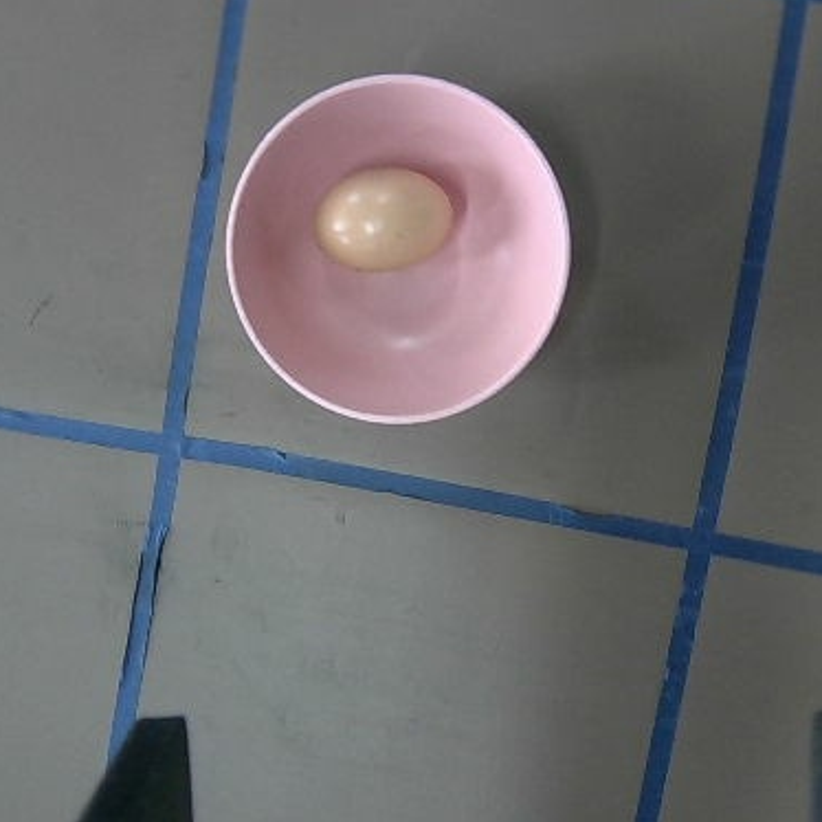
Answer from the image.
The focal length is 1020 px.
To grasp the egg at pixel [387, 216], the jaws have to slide left.
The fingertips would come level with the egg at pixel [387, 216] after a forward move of 0.27 m.
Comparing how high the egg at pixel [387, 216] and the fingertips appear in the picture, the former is higher.
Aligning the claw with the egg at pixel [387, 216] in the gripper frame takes 0.02 m left and 0.09 m up.
